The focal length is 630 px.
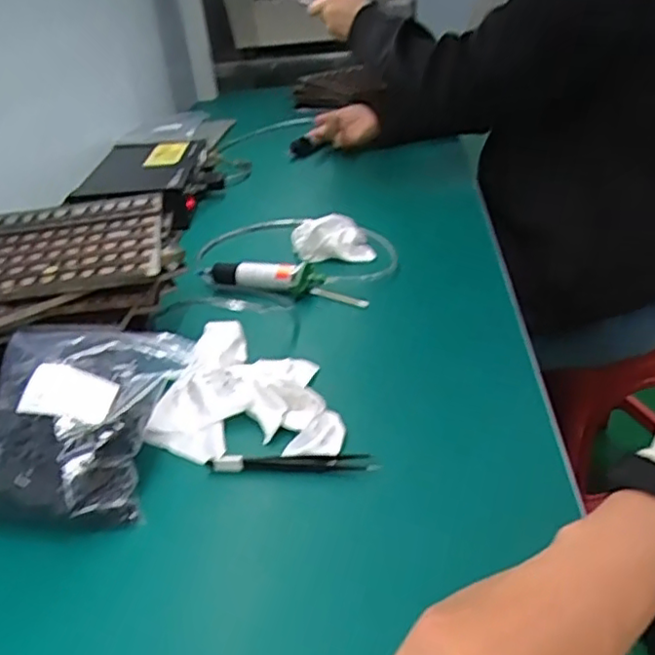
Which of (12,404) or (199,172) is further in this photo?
(199,172)

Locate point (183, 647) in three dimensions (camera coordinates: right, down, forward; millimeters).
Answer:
(-104, 231, 454)

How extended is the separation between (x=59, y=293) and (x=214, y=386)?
0.144 metres

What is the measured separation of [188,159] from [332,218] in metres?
0.330

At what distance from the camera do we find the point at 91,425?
0.435 meters

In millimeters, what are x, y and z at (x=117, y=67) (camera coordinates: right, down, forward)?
(-520, -643, 1557)

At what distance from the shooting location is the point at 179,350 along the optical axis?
510 millimetres

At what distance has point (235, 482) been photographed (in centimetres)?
46.1

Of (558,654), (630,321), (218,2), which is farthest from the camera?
(218,2)

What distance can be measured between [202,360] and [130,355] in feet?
0.276

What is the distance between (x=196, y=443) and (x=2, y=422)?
13.6 cm

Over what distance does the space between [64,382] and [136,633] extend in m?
0.187

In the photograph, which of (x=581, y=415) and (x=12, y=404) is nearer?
(x=12, y=404)

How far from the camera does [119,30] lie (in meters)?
1.489

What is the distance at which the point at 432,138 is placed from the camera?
1.030 meters

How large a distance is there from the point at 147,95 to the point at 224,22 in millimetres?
349

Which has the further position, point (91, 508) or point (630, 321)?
point (630, 321)

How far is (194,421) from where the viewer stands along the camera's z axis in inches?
20.04

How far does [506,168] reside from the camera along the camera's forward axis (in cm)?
104.1

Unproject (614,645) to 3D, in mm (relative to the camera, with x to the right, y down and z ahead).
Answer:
(117, 130, 257)

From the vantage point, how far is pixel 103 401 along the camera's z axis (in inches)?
17.89

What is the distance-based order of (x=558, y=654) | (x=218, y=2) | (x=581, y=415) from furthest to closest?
(x=218, y=2), (x=581, y=415), (x=558, y=654)

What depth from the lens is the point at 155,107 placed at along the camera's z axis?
1.598m
